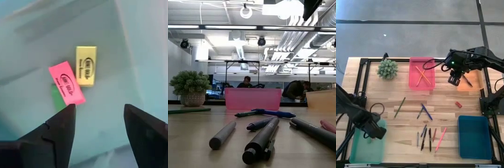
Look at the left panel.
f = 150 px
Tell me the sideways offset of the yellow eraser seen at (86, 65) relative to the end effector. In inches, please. left 0.5 in
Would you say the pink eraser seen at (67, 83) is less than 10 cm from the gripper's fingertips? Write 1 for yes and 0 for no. 1
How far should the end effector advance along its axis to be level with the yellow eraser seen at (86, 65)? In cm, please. 6.2 cm
